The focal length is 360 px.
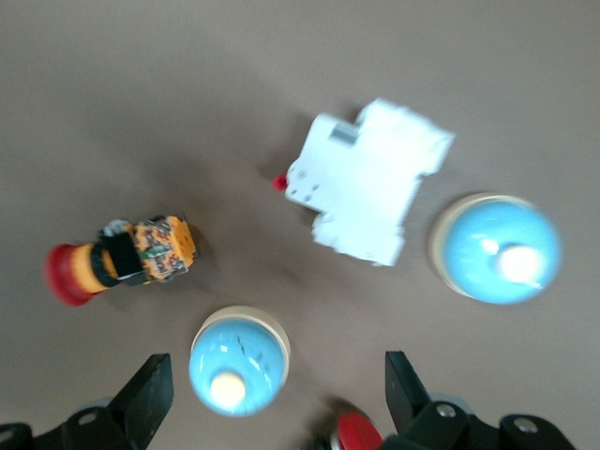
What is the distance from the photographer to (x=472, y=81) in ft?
0.671

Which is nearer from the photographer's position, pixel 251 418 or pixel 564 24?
pixel 564 24

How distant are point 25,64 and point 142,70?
0.070 meters

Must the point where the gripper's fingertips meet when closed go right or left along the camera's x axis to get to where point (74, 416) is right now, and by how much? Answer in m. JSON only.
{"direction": "left", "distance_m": 0.055}

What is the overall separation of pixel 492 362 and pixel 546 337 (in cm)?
3.7

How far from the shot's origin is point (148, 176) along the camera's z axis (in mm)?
223

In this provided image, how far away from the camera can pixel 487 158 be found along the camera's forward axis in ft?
0.698

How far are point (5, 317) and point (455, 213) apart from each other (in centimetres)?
30.2

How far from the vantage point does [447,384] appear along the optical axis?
0.243 m

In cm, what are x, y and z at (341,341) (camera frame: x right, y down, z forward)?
(2.6, 7.6, 23.9)

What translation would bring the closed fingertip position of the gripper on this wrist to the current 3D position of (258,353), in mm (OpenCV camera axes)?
(-15, 14, 46)

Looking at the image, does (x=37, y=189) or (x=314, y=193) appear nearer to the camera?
(x=314, y=193)

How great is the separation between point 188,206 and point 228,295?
0.063m

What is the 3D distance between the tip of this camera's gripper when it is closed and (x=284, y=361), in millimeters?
63

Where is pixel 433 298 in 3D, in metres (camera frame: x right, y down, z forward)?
(0.084, 0.046, 0.231)

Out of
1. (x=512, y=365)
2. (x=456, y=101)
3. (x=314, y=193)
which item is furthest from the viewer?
(x=512, y=365)

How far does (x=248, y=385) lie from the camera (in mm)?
205

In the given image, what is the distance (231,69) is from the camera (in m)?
0.208

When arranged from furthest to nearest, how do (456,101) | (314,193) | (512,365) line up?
(512,365) > (456,101) > (314,193)

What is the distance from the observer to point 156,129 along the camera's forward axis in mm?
217

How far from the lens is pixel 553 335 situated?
233 mm

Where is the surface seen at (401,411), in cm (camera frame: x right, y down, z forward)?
(3.4, 6.3, 12.2)

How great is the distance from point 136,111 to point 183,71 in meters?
0.037

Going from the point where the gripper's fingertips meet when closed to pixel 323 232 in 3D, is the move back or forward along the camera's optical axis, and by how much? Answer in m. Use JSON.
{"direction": "forward", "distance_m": 0.026}

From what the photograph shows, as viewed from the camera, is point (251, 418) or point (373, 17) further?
point (251, 418)

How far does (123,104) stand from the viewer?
0.215 meters

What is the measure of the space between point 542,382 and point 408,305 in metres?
0.107
